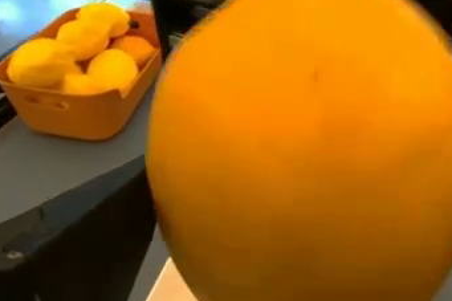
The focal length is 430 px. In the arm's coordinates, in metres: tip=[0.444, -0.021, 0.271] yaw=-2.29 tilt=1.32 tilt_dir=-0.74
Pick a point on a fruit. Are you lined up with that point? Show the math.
Fruit: pixel (314, 146)
Where the gripper would land if lowered straight down: (315, 177)
Gap right in the image ≈ -0.007 m
Gap up in the image ≈ -0.026 m, ignoring height (the point only appears above the landing spot because of the viewpoint)
Image right, in the arm's axes = (cos(yaw), sin(yaw)) = (cos(-2.29), sin(-2.29)) = (-0.659, -0.752)
Image up, in the arm's axes = (-sin(yaw), cos(yaw)) = (0.752, -0.659)
Move = gap right × image right + gap up × image up = -0.007 × (-0.659, -0.752) + (-0.026) × (0.752, -0.659) = (-0.015, 0.022) m
Target = tip + move = (0.444, -0.021) + (-0.015, 0.022) = (0.429, 0.001) m
Length of the move = √((-0.015)² + 0.022²) = 0.027 m
Lined up (within 0.02 m)? 0.027 ≥ 0.02, so no
